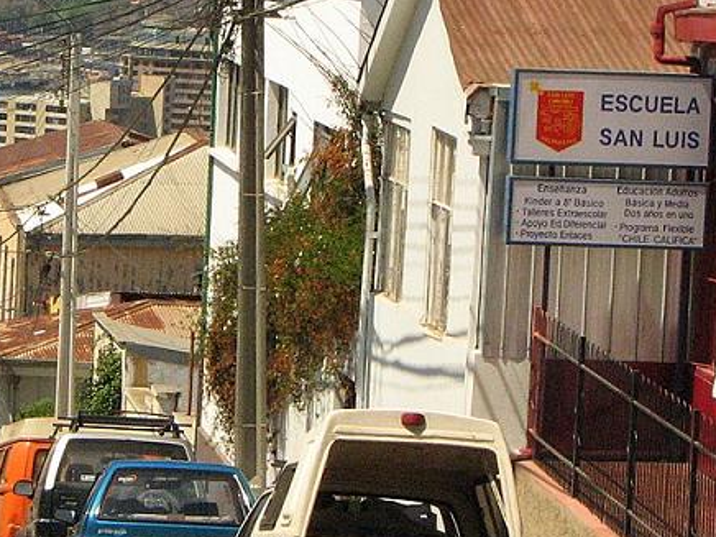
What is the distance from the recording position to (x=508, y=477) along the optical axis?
15466 millimetres

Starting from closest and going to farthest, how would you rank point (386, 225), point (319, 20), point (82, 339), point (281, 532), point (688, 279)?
point (281, 532), point (688, 279), point (386, 225), point (319, 20), point (82, 339)

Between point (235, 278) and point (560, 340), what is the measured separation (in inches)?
502

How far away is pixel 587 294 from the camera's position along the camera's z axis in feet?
74.9

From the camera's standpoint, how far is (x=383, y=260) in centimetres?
2827

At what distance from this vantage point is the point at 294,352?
103ft

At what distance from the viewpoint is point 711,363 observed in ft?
72.1

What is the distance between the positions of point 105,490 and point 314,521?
6.23 meters

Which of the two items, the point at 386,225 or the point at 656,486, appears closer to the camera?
the point at 656,486

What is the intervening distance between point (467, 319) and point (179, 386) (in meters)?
27.2

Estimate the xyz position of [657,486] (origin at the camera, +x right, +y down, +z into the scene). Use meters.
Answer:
(2.21, 1.61, 18.55)

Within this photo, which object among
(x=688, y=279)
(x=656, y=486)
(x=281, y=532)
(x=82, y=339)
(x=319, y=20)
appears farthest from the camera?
(x=82, y=339)

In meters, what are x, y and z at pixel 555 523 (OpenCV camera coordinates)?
(1.61, 2.07, 20.36)

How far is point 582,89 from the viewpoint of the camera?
20959 mm

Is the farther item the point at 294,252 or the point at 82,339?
the point at 82,339

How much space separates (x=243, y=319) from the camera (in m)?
27.4

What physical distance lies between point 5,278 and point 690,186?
51.3m

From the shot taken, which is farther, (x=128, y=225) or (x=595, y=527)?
(x=128, y=225)

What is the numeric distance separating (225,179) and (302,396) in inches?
358

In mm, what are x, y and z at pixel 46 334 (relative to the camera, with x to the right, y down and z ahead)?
(-7780, 1648, 61797)

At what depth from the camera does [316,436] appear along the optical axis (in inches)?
613

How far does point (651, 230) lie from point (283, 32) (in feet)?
52.1

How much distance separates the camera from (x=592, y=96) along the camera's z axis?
68.7 feet
